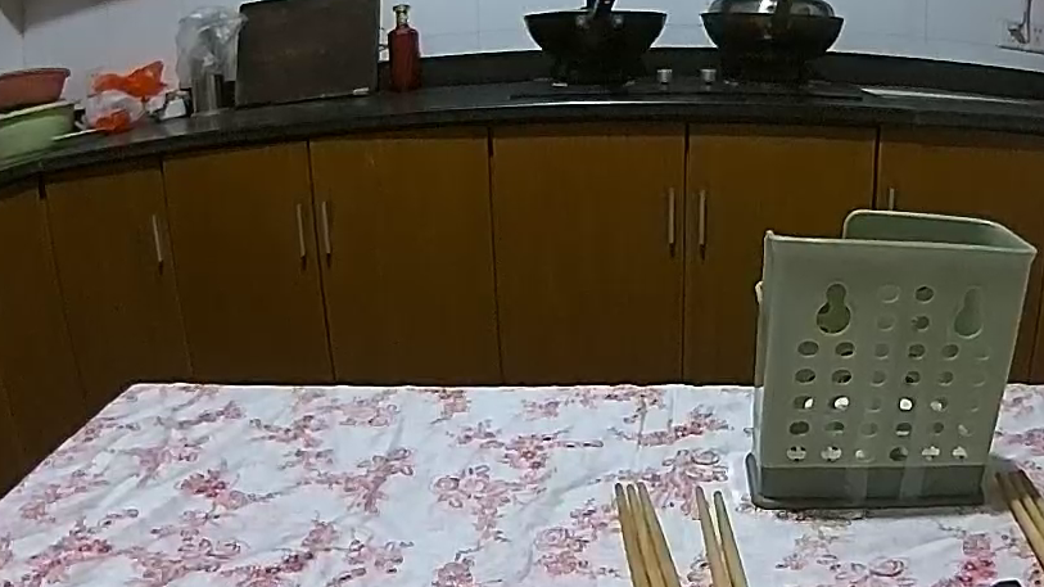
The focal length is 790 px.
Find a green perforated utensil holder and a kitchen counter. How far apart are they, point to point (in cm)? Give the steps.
Green perforated utensil holder: pixel (889, 357), depth: about 36.2 cm
Kitchen counter: pixel (641, 113), depth: about 142.9 cm
Difference in the image plane: about 48.3 cm
Depth difference = 142.9 - 36.2 = 106.7 cm
Straight-line distance = sqrt(difference in the image plane^2 + depth difference^2) = sqrt(48.3^2 + 106.7^2) = 117.1 cm
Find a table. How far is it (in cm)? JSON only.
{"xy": [254, 561], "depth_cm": 34.0}
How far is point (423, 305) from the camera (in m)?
1.559
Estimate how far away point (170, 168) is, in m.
1.442
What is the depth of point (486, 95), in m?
1.605
